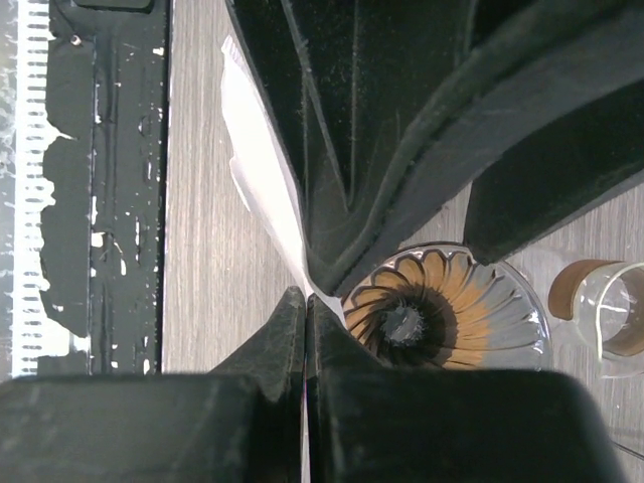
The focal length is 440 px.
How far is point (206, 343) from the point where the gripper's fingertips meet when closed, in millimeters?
277

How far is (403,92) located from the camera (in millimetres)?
64

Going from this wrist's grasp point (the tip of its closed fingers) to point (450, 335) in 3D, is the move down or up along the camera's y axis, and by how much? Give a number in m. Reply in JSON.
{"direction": "down", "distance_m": 0.037}

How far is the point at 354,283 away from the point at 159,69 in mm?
363

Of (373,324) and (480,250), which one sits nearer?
(480,250)

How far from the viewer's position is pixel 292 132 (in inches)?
4.06

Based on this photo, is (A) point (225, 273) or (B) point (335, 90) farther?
(A) point (225, 273)

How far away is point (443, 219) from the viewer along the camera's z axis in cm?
40.7

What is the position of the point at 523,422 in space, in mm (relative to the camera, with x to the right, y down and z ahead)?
(15, 13, 32)

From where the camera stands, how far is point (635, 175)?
3.72 inches

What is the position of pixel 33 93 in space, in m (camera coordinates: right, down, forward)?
(-0.256, -0.132, 0.381)

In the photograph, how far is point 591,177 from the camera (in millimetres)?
103

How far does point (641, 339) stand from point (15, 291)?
50.9 centimetres

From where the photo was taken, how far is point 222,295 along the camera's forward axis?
39.7cm

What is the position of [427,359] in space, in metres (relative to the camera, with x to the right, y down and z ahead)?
(0.063, 0.071, 0.262)

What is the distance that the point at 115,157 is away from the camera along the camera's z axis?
387 millimetres

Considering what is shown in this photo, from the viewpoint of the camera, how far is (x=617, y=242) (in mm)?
417

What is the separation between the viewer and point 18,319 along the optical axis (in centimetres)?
38.3

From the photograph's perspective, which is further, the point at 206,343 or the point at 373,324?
the point at 206,343

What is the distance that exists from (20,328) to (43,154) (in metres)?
0.16

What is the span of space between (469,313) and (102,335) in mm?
320

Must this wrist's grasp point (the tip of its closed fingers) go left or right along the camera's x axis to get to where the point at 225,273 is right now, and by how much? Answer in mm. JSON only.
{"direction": "left", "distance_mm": 83}

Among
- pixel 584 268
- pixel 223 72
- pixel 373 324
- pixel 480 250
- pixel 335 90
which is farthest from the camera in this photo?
pixel 223 72

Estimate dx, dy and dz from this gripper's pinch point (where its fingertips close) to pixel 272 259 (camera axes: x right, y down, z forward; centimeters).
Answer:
(-4.0, -0.4, 24.9)

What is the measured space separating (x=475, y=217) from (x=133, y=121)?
346 millimetres

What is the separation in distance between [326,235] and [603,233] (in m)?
0.41

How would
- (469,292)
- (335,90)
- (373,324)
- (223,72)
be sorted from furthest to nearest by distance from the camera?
(223,72) → (373,324) → (469,292) → (335,90)
